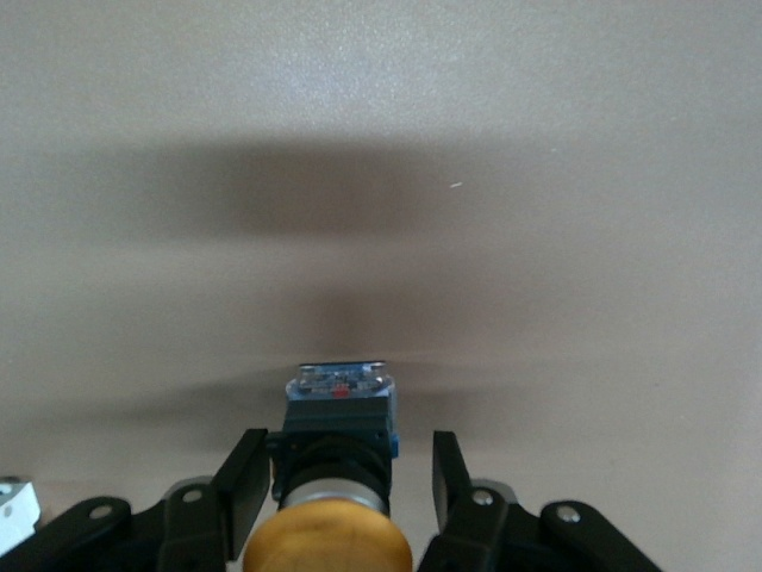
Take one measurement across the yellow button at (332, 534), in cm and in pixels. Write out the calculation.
Physical span: about 3.3 cm
Endpoints: (253, 534), (403, 534)
Apparent span = 403 - 253 = 150 px
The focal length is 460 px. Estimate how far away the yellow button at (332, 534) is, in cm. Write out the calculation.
Distance from the camera = focal length * physical span / apparent span = 460 * 3.3 / 150 = 10.1 cm
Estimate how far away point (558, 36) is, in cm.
14.1
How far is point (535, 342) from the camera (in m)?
0.17
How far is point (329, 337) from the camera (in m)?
0.17
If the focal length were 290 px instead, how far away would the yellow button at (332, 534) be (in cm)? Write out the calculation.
Distance from the camera = focal length * physical span / apparent span = 290 * 3.3 / 150 = 6.4 cm
